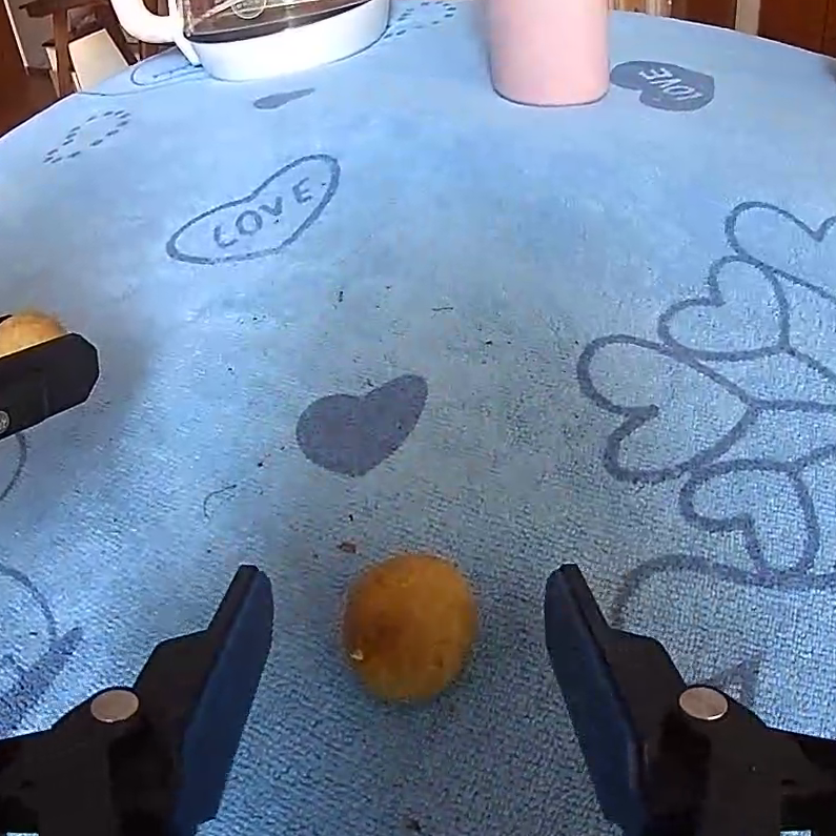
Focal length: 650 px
1. Would you mind estimating how wide the round brownish-yellow fruit near (407, 629) is?
Approx. 2.5 centimetres.
